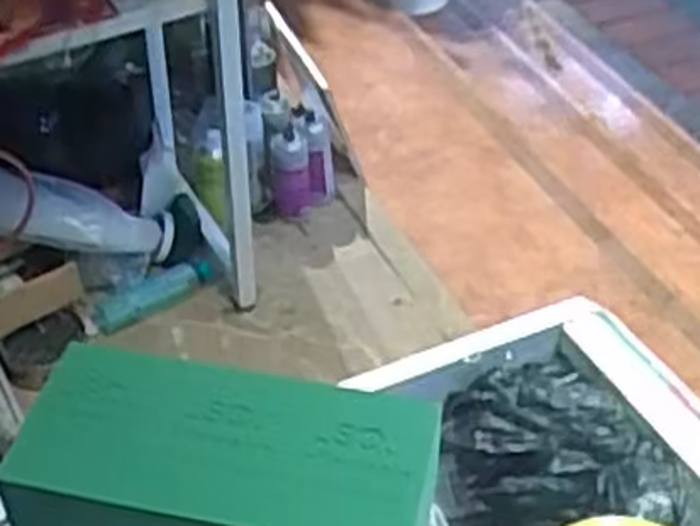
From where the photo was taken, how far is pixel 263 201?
2.207 meters

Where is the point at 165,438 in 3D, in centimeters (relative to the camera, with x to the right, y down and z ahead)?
(-10.3, 9.8, 63.4)

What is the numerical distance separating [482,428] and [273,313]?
3.931 ft

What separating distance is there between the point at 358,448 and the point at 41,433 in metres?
0.176

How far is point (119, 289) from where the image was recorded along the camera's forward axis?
6.214 ft

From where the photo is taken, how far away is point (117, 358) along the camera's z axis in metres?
0.681

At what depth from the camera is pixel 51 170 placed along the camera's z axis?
1919mm

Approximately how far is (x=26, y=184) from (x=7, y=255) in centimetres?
12.7

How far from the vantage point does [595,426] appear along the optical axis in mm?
741

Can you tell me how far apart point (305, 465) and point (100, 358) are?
149mm

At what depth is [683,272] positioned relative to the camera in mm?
2595

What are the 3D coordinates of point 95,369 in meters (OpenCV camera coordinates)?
(-0.151, 0.063, 0.671)

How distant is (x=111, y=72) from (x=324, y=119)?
1.318ft

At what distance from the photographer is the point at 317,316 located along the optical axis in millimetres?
1888

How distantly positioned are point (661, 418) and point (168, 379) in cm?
32.7

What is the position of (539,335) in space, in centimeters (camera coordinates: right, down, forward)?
(12.6, 4.8, 77.8)

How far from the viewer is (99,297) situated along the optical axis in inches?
74.58

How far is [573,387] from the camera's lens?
2.474 feet
